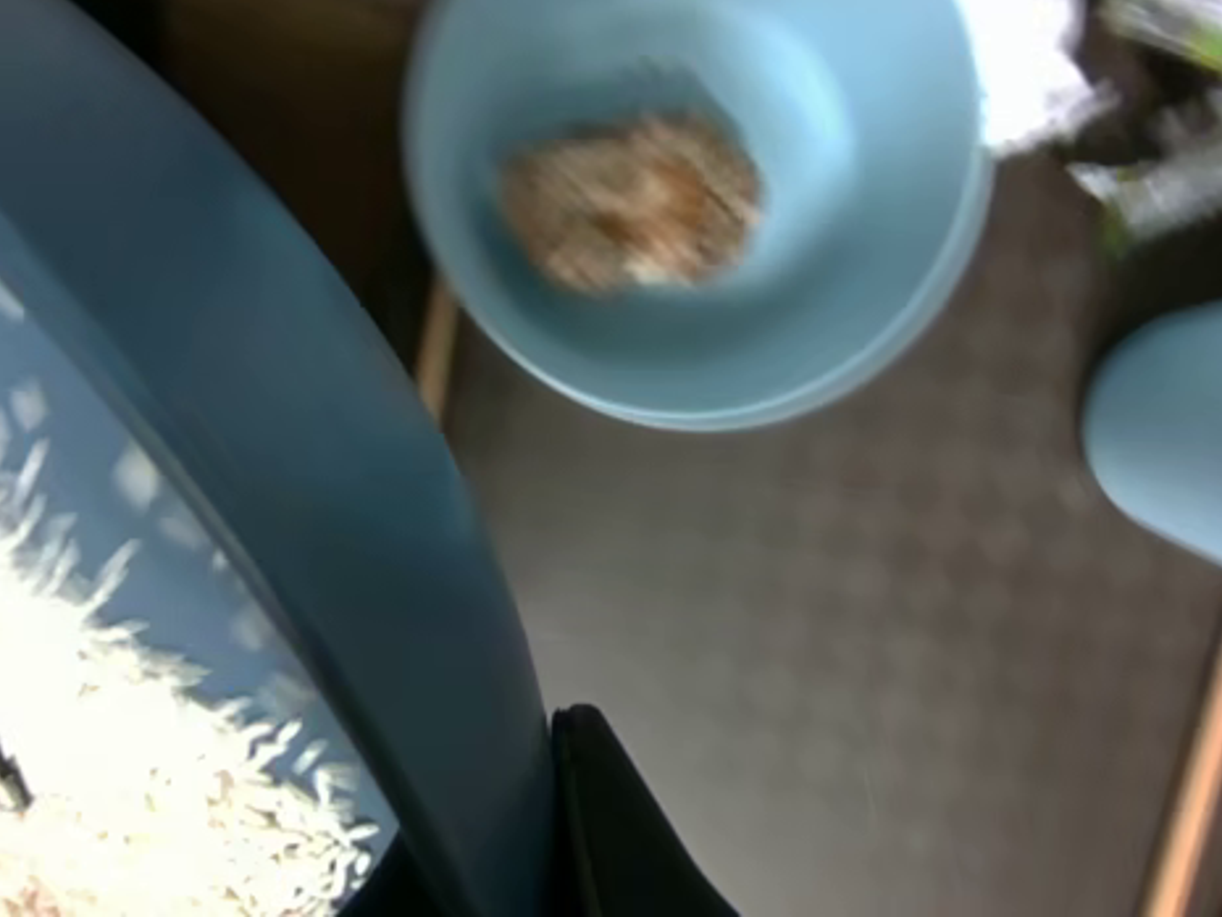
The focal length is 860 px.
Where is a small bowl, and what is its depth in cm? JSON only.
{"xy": [818, 59], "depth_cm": 20.6}
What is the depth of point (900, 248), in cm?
18.9
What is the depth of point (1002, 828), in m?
0.241
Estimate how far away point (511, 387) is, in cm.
22.8
